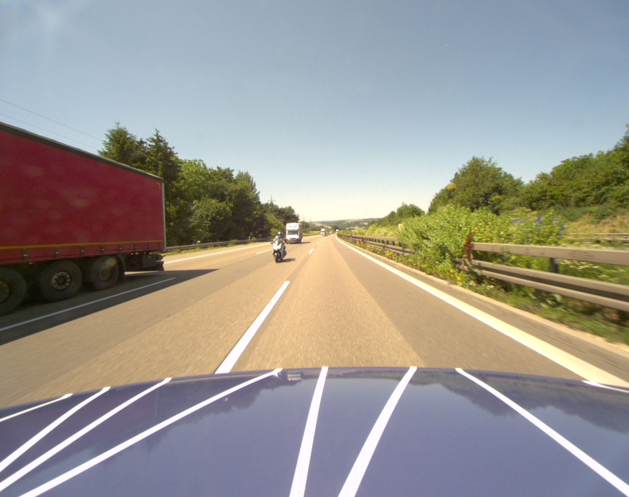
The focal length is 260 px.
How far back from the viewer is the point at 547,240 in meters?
6.32

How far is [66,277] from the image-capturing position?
713 cm

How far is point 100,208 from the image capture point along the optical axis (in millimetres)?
7982

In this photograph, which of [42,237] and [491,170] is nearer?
[42,237]

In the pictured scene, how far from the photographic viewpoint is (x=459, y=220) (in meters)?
7.19

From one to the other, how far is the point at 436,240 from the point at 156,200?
34.1 feet

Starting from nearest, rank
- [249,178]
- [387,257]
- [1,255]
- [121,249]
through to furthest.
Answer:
1. [1,255]
2. [121,249]
3. [387,257]
4. [249,178]

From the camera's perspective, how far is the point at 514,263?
5.08 meters

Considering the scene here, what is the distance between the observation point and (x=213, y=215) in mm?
40087

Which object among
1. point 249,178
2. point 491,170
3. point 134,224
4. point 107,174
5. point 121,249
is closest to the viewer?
point 107,174

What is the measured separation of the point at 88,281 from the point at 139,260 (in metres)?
2.22

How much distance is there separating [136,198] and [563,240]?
12772mm

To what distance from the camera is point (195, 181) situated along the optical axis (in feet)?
154

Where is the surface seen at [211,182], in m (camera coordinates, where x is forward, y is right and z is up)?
(47.95, -18.55, 12.06)

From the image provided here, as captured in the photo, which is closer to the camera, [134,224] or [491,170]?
[134,224]

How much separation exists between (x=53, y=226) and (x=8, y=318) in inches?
84.8

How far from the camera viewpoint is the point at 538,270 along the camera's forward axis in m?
5.50

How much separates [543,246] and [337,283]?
18.9 feet

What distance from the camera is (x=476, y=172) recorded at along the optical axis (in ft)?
182

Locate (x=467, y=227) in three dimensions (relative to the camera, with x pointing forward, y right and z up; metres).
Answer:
(6.99, 4.22, 0.59)

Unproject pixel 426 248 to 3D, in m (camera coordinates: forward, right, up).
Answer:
(9.57, 4.20, 0.03)

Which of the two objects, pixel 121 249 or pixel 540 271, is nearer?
pixel 540 271

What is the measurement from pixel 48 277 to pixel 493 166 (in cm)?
7016
